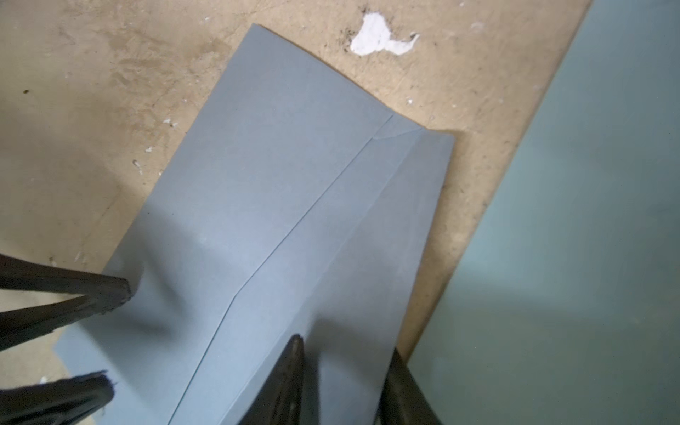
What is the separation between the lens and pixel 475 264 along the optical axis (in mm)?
92

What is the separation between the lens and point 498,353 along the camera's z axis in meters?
0.087

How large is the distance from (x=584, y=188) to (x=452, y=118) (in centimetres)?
5.2

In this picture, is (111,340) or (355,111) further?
(111,340)

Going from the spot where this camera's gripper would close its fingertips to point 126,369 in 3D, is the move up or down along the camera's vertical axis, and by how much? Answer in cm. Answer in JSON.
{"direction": "down", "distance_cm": 2.9}

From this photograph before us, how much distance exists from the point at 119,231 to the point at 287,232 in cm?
11.5

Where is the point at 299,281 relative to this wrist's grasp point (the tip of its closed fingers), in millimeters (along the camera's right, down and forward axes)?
(-18, -21, 13)

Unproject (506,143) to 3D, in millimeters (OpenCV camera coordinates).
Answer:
(67, -25, 94)

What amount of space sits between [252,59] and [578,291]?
175mm

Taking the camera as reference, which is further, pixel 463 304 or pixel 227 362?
pixel 227 362

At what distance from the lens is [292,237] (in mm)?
111

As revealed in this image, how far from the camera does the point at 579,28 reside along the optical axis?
0.300 feet

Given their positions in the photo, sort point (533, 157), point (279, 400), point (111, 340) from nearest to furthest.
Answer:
point (279, 400) → point (533, 157) → point (111, 340)

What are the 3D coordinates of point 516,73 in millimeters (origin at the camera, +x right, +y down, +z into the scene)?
(72, -52, 96)

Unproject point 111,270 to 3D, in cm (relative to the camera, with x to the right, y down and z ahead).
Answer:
(-13.5, 3.3, 14.2)

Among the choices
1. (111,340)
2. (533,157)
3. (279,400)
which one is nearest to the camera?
(279,400)

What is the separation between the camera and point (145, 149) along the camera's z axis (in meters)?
0.147

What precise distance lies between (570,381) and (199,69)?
0.717 ft

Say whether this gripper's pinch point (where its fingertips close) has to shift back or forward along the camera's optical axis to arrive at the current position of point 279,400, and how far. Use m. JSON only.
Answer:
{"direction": "back", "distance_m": 0.031}

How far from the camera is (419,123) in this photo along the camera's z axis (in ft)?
0.341

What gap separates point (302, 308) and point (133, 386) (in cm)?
10.6

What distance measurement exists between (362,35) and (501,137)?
0.077 metres

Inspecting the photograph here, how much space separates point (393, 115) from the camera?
107 mm

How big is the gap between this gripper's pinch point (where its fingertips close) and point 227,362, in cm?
5.8

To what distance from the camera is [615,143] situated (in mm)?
84

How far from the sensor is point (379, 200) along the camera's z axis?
103mm
